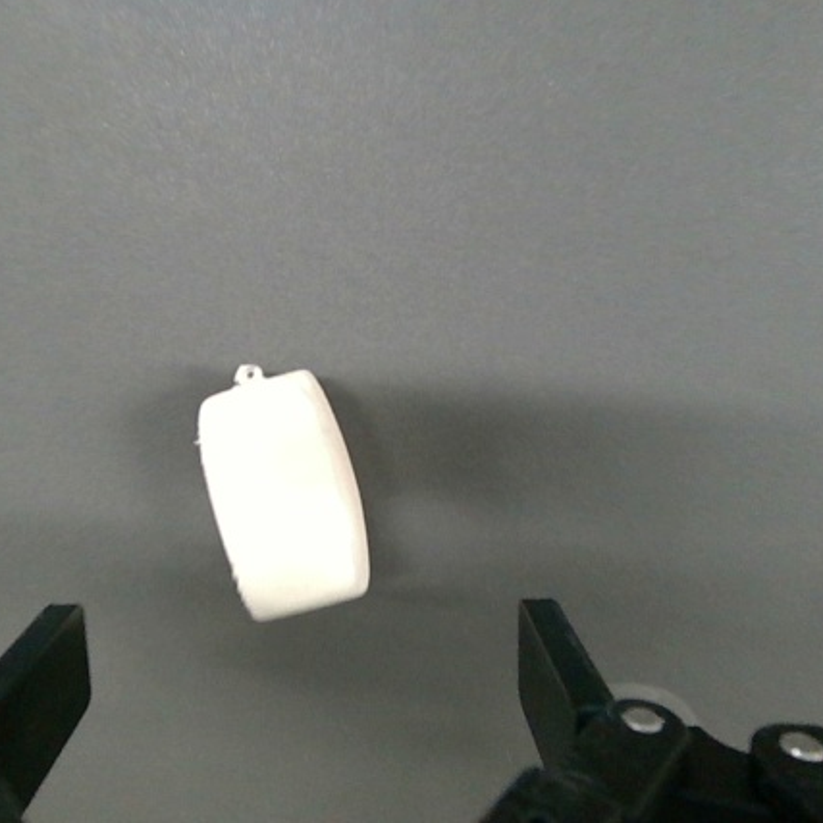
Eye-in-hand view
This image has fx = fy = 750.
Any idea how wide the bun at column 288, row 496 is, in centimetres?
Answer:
around 3.7 centimetres
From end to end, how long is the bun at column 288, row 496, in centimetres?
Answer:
around 7.2 centimetres
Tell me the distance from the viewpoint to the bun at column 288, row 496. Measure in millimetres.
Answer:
around 185 millimetres
